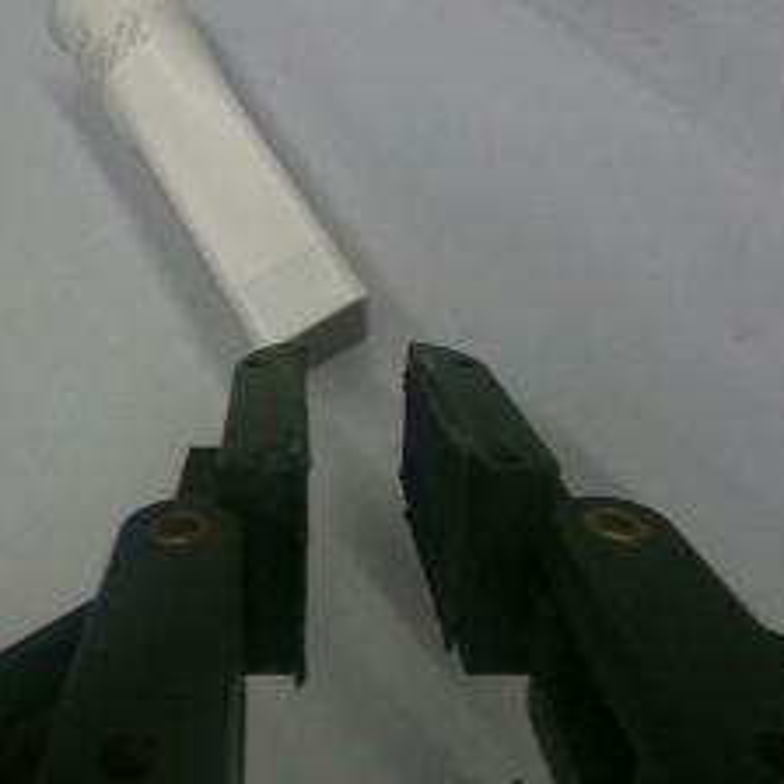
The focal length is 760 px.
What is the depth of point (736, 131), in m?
0.14
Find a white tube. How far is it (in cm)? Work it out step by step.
Position in the image: (117, 19)
Opposite edges: (159, 184), (254, 124)
Size in pixels = sqrt((254 - 159)**2 + (184 - 124)**2) = 112 px
True size ~ 2.0 cm
Depth = focal length * true size / size in pixels = 760 * 2.0 / 112 = 13.6 cm
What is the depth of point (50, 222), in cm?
15.6
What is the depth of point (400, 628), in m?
0.12
